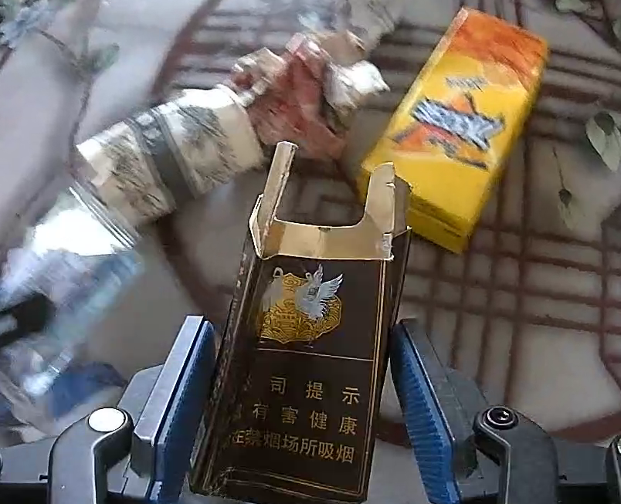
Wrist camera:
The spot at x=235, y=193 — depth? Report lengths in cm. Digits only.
25.4
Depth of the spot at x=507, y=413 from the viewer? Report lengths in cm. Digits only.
8.3
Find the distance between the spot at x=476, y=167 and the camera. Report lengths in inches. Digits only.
7.9
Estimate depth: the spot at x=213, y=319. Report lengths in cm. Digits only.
22.8
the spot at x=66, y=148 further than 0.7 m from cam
No.
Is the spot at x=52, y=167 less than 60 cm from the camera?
Yes.
